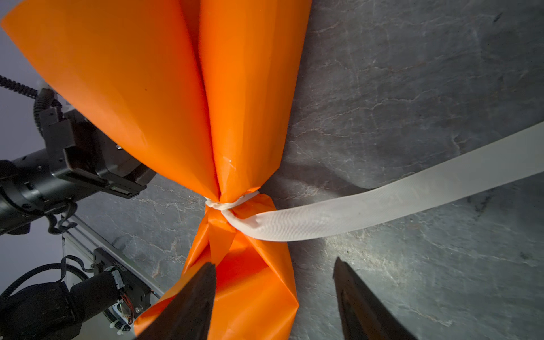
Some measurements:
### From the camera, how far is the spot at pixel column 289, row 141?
19.4 cm

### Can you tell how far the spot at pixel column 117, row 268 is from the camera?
37.7 cm

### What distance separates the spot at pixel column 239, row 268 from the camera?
16.6 cm

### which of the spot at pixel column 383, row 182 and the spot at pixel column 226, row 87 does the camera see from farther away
The spot at pixel column 383, row 182

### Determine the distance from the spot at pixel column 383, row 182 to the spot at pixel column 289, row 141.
9.0 cm

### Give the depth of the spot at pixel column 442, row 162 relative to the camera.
14.0 cm

